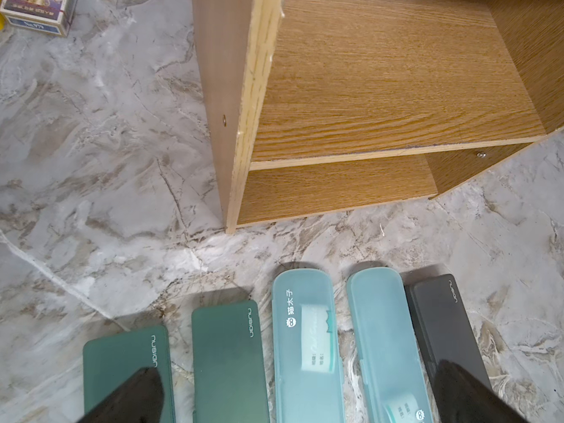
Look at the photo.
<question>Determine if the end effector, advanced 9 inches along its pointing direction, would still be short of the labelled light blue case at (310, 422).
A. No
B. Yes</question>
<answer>A</answer>
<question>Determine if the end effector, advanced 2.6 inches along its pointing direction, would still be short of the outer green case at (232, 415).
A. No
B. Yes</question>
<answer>B</answer>
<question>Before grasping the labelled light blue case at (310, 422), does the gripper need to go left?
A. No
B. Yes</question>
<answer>A</answer>
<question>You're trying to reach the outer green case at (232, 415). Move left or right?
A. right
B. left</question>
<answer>B</answer>
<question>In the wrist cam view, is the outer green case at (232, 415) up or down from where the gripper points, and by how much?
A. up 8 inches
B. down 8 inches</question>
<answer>B</answer>
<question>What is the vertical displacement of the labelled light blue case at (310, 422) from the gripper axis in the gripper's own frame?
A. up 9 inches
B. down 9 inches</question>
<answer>B</answer>
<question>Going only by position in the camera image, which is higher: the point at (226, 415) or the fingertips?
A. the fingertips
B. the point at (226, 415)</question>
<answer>A</answer>
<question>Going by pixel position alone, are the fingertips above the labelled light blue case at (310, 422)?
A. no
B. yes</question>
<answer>B</answer>
